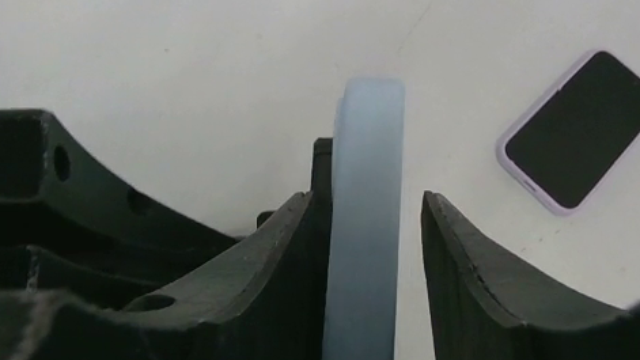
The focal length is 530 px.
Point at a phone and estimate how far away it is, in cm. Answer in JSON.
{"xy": [572, 135], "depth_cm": 41.5}
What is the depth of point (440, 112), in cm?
41.7
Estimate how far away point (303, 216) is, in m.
0.128
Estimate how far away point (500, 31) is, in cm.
45.6
